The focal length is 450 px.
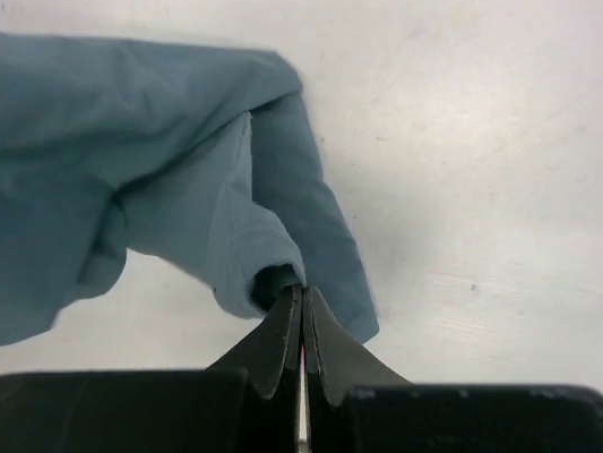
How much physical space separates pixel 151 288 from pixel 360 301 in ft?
0.613

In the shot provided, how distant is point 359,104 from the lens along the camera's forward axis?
1.163 feet

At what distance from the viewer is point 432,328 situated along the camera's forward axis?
367 millimetres

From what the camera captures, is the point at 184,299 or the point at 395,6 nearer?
the point at 395,6

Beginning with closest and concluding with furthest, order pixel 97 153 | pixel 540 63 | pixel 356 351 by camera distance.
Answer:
pixel 356 351 < pixel 97 153 < pixel 540 63

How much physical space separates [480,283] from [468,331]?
1.62 inches

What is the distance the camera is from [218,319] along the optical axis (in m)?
0.393

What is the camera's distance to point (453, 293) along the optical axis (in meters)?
0.361

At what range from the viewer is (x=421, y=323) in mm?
368

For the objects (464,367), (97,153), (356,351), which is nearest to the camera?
(356,351)

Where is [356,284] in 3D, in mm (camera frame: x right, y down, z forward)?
(46, 48, 364)

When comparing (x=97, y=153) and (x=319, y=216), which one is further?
(x=319, y=216)

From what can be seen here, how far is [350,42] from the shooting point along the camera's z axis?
350 mm

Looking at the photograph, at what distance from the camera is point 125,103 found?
0.278m

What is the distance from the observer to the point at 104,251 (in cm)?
31.7

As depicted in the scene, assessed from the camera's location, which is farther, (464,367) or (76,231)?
(464,367)

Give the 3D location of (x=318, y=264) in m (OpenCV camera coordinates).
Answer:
(0.014, 0.031, 0.357)

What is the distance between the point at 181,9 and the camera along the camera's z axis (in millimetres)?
366

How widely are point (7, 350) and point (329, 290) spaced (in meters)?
0.327

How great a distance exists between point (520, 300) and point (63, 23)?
0.444 m

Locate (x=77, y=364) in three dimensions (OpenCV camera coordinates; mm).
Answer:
(-214, 131, 420)

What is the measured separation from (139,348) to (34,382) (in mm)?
408

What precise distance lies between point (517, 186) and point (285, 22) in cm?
22.3
